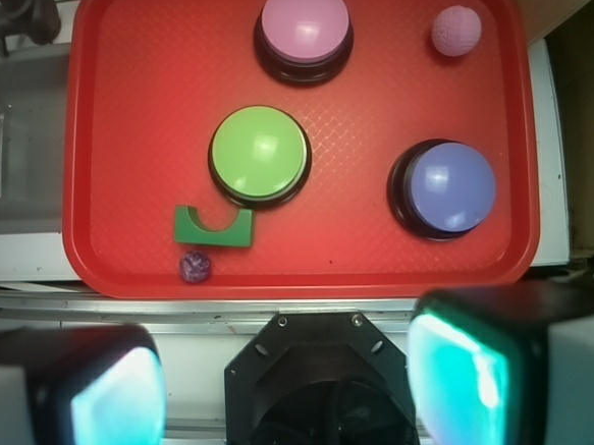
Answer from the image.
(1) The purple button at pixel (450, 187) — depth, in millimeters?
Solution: 264
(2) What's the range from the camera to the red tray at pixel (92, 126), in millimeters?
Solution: 297
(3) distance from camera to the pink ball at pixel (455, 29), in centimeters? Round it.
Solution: 27
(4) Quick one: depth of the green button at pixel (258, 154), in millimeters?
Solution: 264
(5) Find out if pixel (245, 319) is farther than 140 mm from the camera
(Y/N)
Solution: Y
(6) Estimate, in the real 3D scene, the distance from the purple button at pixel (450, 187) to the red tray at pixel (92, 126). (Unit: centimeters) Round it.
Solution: 32
